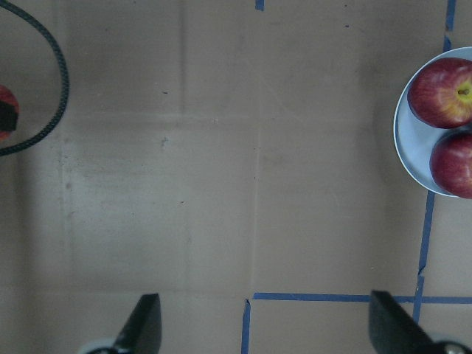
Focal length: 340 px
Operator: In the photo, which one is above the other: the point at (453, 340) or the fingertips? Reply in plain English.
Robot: The fingertips appear above the point at (453, 340) in the photo.
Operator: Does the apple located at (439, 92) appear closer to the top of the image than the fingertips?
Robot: Yes.
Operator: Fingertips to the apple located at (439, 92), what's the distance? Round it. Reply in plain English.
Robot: The gap from the gripper tips to the apple located at (439, 92) is around 32 centimeters.
